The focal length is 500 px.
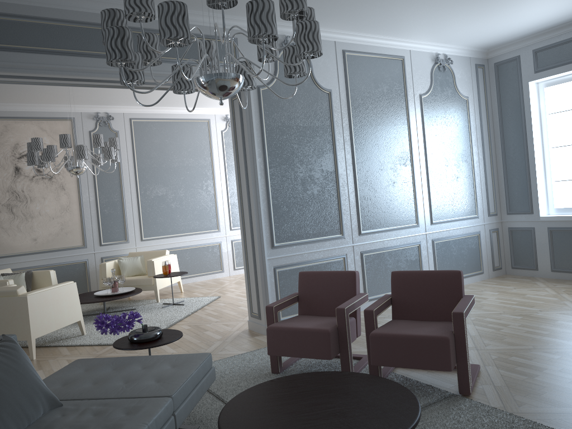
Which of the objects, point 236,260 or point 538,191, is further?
point 236,260

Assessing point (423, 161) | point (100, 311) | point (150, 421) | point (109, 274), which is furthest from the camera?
point (109, 274)

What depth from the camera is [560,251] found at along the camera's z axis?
5.51 metres

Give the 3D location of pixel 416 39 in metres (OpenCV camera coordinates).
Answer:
(1.39, -1.78, 5.30)

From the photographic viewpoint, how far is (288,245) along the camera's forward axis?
14.6 ft

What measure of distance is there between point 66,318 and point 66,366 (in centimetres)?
219

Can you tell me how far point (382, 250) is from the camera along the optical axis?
5.04 m

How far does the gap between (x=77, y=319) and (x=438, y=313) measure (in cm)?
348

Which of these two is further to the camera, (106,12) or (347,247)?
(347,247)

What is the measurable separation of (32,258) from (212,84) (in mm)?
5509

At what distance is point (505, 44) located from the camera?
5783 mm

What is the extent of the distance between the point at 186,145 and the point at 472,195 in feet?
14.2

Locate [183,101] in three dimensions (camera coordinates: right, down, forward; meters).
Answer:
(-1.52, -1.54, 7.34)

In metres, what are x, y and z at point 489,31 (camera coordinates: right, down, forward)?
(2.15, -1.85, 5.23)

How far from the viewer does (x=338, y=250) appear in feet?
15.6

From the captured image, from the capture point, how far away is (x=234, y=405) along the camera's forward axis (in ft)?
7.48

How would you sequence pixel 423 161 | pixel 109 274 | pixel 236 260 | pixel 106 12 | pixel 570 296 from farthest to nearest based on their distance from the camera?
1. pixel 236 260
2. pixel 109 274
3. pixel 423 161
4. pixel 570 296
5. pixel 106 12

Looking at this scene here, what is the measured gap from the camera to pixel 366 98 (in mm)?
5021

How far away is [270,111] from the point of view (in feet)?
14.5

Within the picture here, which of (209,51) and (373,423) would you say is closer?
(373,423)

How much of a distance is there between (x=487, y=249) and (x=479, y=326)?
7.10 feet

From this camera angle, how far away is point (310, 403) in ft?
7.31

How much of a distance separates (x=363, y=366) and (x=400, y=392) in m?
1.02
